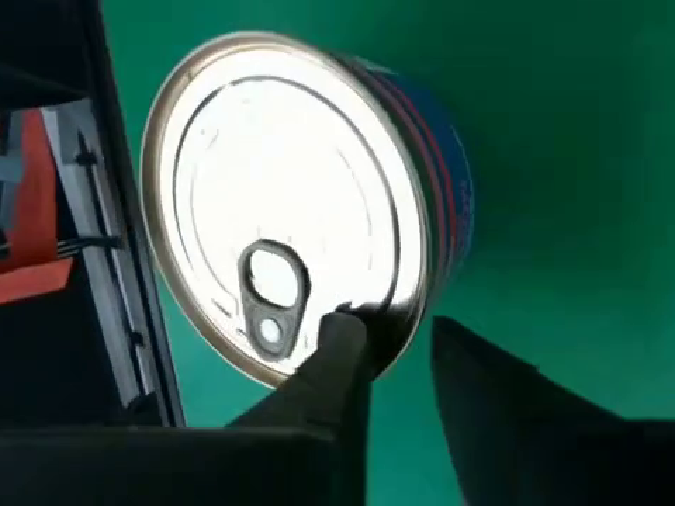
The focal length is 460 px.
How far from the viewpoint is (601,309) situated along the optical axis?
4.48 inches

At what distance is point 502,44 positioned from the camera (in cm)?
11.1

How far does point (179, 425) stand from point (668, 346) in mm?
222

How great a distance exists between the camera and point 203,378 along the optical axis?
0.714ft

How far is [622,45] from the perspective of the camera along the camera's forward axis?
9.8 centimetres

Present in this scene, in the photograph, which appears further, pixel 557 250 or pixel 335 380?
pixel 557 250

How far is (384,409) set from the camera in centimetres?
16.3

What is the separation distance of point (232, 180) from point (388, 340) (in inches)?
1.93

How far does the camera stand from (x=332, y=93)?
85 millimetres

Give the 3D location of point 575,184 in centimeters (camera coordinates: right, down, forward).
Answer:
(5.9, -1.7, 11.1)

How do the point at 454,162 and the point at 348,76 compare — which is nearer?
the point at 348,76

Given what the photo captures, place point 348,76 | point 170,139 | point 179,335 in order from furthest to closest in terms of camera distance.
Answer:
point 179,335 > point 170,139 > point 348,76

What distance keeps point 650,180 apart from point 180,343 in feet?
0.648

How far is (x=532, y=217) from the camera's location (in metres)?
0.118

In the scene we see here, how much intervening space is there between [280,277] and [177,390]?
0.159 meters

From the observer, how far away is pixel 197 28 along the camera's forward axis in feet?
0.534

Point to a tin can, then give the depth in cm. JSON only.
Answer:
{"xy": [443, 183], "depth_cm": 9.9}

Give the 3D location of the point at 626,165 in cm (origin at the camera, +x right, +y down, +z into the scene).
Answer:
(6.8, -2.1, 10.3)
